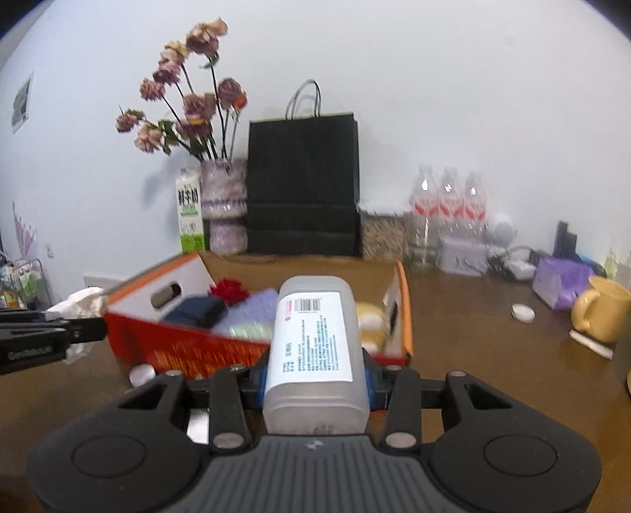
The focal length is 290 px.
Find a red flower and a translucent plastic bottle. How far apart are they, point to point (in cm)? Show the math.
Red flower: pixel (231, 290), depth ≈ 43.3 cm
Translucent plastic bottle: pixel (316, 347), depth ≈ 9.6 cm
Offset across the image ≈ 13.0 cm
Depth offset = 43.3 - 9.6 = 33.7 cm
Distance = sqrt(offset across the image^2 + depth offset^2) = sqrt(13.0^2 + 33.7^2) = 36.1 cm
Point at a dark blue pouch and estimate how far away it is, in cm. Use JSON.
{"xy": [195, 312], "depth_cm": 35.0}
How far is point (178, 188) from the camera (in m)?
0.706
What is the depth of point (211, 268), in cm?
48.3
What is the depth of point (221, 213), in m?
0.682
